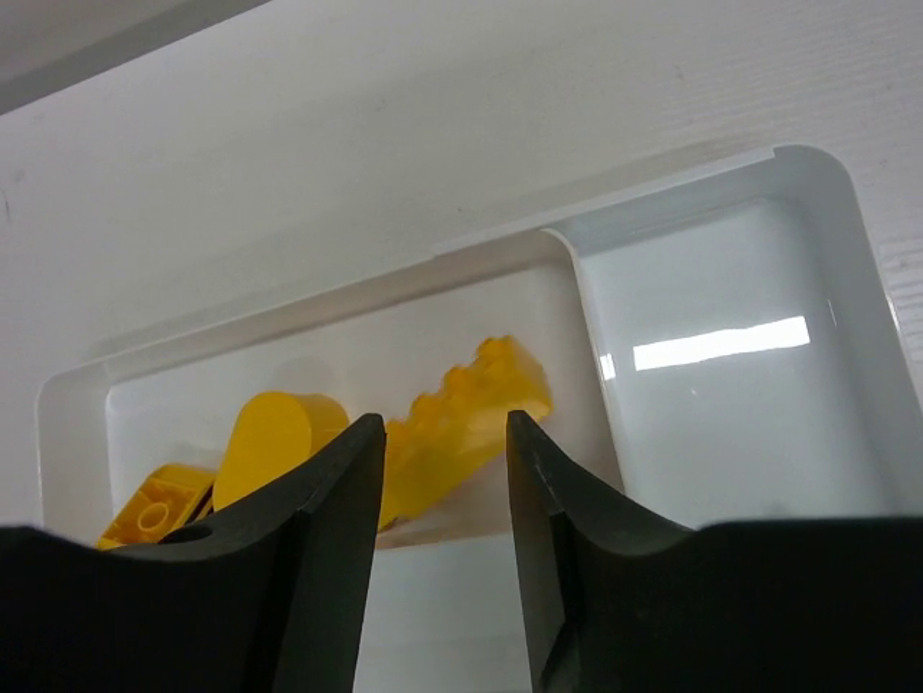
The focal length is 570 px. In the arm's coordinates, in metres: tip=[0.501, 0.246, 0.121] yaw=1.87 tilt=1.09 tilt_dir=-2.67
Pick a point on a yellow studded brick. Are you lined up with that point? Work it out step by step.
Yellow studded brick: at (498, 381)
Where the gripper would land if it went straight down: (481, 430)
Error right in the picture ≈ 0.008 m
Error up in the picture ≈ 0.014 m
Picture right, in the arm's axes = (cos(yaw), sin(yaw)) = (cos(1.87), sin(1.87)) = (-0.295, 0.956)
Picture up, in the arm's axes = (-sin(yaw), cos(yaw)) = (-0.956, -0.295)
Move = error right · picture right + error up · picture up = 0.008 · (-0.295, 0.956) + 0.014 · (-0.956, -0.295) = (-0.016, 0.004) m
Target = tip + move = (0.501, 0.246) + (-0.016, 0.004) = (0.485, 0.250) m
Distance to move = √((-0.016)² + 0.004²) = 0.016 m
Lined up (within 0.02 m)? 0.016 < 0.02, so yes
